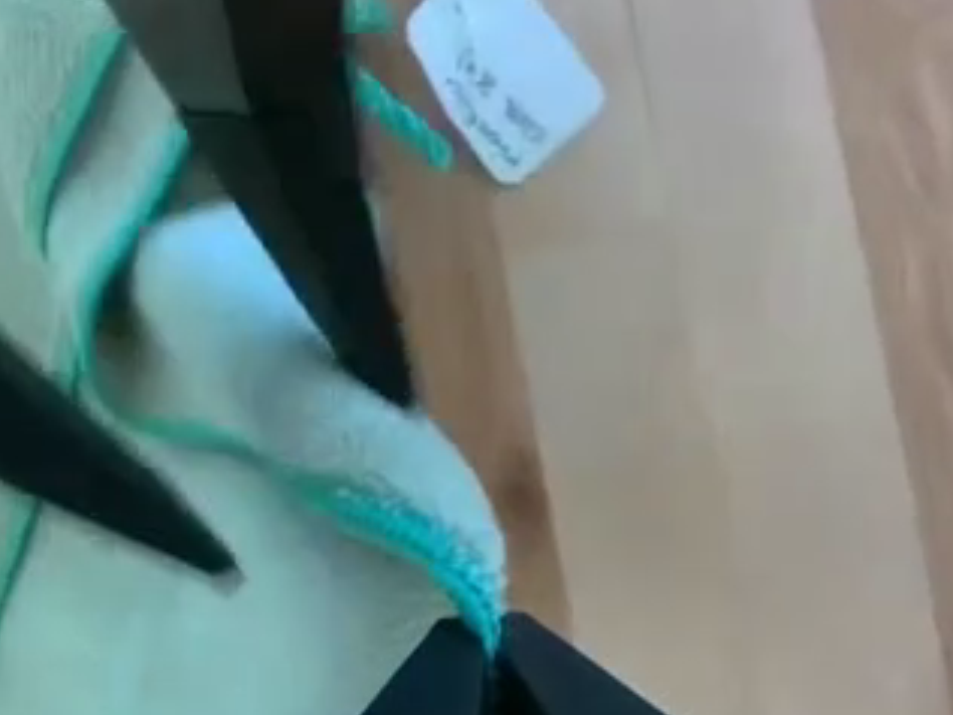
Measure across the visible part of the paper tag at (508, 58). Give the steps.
True span: about 3.5 cm
Opposite edges: (444, 104), (557, 24)
Span in pixels = sqrt((557 - 444)^2 + (104 - 24)^2) = 138 px
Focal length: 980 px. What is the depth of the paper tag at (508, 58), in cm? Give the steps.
Distance = focal length * true span / span in pixels = 980 * 3.5 / 138 = 24.9 cm
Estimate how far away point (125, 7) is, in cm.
13.3
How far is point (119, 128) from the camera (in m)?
0.26
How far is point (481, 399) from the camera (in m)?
0.26
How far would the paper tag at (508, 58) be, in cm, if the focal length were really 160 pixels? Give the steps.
Distance = focal length * true span / span in pixels = 160 * 3.5 / 138 = 4.1 cm
